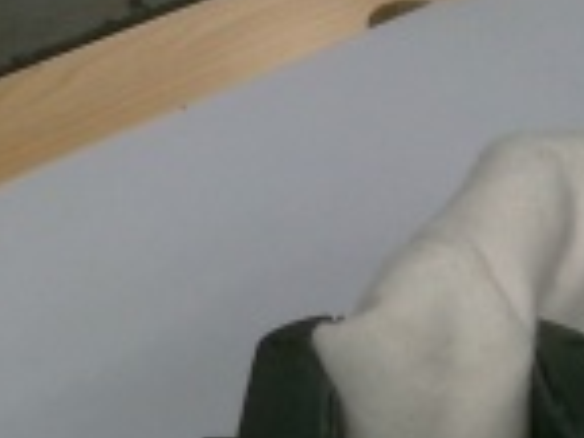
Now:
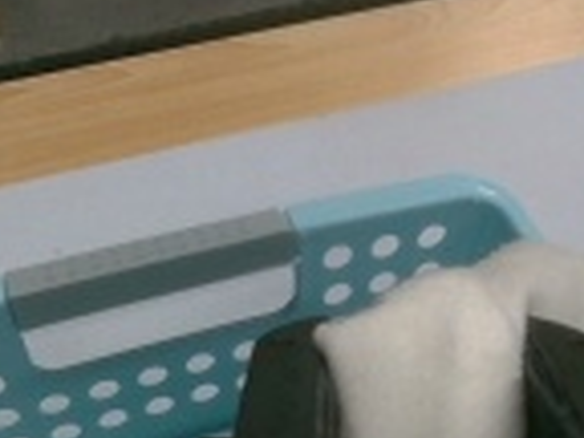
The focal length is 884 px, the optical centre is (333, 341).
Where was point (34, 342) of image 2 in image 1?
out of view
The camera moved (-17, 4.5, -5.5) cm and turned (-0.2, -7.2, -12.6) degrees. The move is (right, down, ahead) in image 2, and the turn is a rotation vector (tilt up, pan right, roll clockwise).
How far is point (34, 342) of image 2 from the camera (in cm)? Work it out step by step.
Same point in image 1: out of view, so can't triangulate
Depth by eye ≈ 32.0 cm
